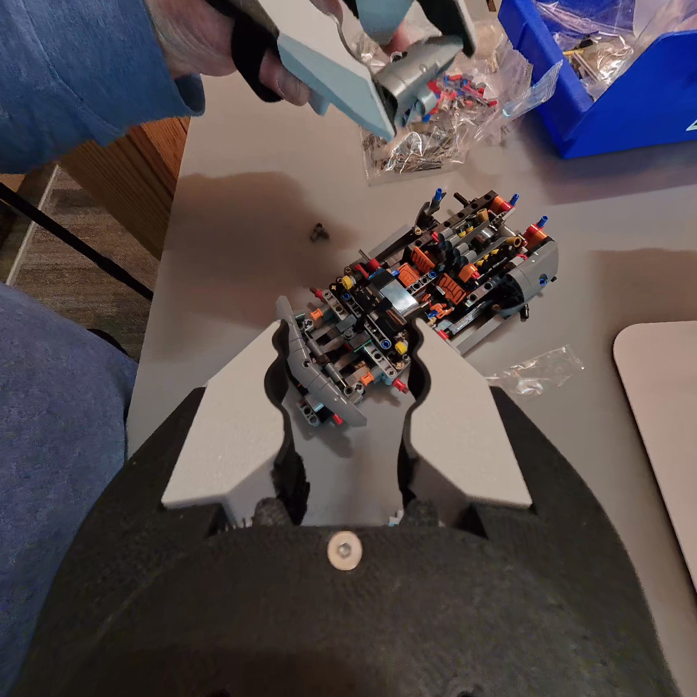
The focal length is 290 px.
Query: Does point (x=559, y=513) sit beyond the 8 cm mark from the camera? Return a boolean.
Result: False
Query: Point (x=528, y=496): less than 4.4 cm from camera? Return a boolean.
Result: False
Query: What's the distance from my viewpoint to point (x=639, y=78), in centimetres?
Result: 22.7 cm
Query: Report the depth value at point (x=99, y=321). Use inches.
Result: 53.6 in
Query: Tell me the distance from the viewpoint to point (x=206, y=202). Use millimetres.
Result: 298 mm
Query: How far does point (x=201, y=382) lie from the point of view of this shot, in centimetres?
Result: 23.9 cm
